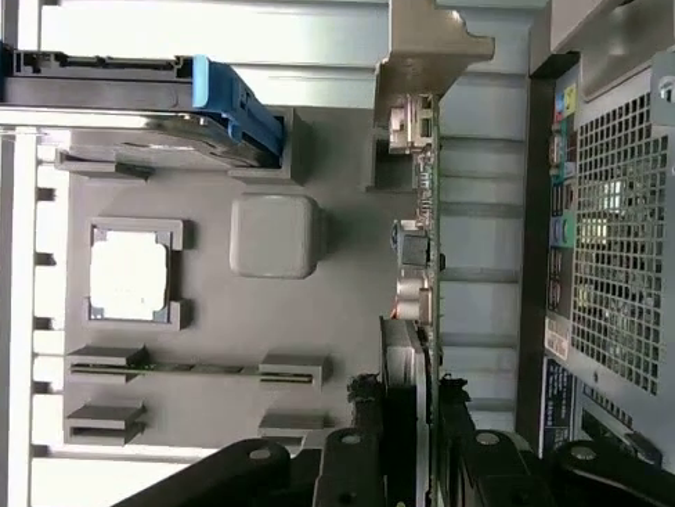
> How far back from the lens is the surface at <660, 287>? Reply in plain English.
Maybe 7.2 in.
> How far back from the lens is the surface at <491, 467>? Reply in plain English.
Maybe 3.8 in.
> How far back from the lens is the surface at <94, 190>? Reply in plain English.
Maybe 13.1 in.
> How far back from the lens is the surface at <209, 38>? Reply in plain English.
Maybe 13.1 in.
